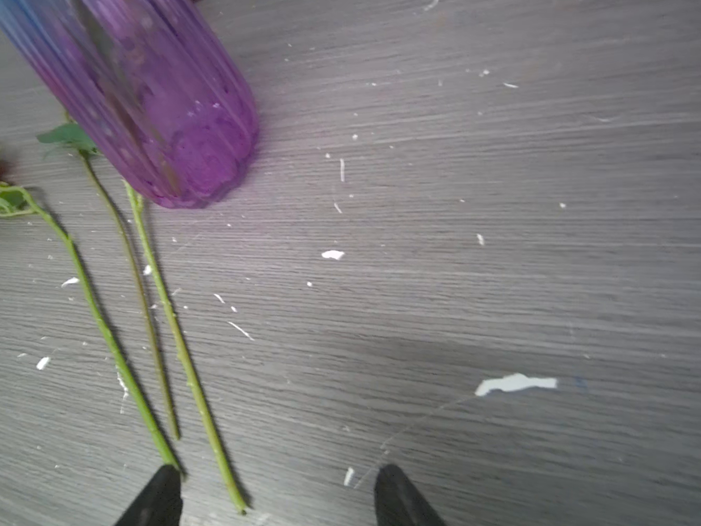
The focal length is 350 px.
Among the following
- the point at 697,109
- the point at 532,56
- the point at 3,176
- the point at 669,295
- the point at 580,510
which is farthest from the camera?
the point at 3,176

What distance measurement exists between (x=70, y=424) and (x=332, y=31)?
0.33 m

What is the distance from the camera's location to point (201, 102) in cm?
19.6

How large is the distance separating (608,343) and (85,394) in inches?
11.93

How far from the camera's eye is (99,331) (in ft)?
0.74

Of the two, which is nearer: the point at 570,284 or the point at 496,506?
the point at 496,506

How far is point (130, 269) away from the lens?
240mm

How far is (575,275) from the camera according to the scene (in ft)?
0.66

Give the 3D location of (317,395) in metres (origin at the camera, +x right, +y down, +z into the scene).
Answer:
(-0.020, 0.069, 0.194)

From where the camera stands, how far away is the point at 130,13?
6.05 inches

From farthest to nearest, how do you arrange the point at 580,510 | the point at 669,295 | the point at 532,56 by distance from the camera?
the point at 532,56, the point at 669,295, the point at 580,510

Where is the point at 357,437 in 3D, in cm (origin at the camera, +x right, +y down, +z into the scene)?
(0.2, 8.5, 18.5)

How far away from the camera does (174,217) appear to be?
0.25 metres

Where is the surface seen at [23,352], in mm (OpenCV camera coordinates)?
(-255, 65, 229)

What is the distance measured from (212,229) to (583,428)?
23.0 centimetres

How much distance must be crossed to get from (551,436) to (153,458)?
21.0 cm

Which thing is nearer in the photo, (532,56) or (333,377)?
(333,377)

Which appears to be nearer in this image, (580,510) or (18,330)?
(580,510)

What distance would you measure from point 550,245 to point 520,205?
0.082ft

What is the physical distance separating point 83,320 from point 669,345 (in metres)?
0.34

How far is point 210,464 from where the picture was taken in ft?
0.61

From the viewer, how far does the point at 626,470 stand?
0.559ft

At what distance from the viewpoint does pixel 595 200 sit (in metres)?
0.21
